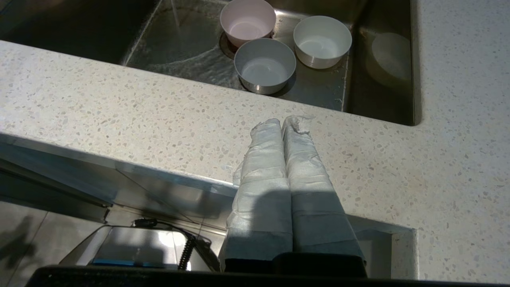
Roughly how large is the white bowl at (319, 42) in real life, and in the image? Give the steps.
True span ≈ 11.9 cm
Edge pixels: (294, 42), (351, 42)
Span in pixels = 351 - 294 = 57 px
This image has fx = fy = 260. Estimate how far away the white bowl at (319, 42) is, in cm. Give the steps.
Depth = focal length × true span / span in pixels = 260 × 11.9 / 57 = 54.3 cm
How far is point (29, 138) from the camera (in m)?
0.233
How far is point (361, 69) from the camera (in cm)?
50.3
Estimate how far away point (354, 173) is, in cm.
22.6
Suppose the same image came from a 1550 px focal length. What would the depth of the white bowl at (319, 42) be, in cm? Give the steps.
Depth = focal length × true span / span in pixels = 1550 × 11.9 / 57 = 323.6 cm
